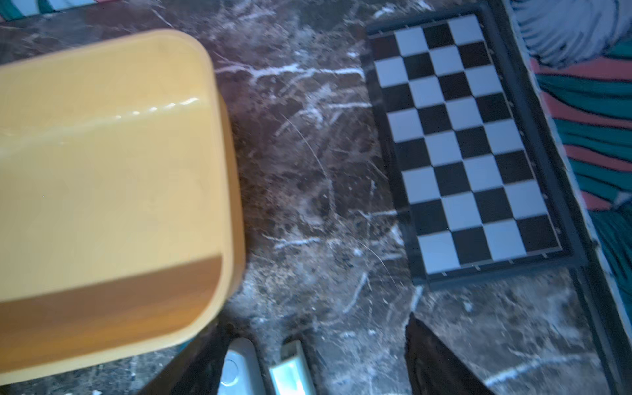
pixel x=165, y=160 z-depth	9.9 in
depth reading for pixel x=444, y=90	8.4 in
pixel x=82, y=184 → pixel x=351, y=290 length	12.5 in
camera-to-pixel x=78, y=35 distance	11.8 in
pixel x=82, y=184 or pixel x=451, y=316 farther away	Pixel x=82, y=184
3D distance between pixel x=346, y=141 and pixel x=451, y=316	7.6 in
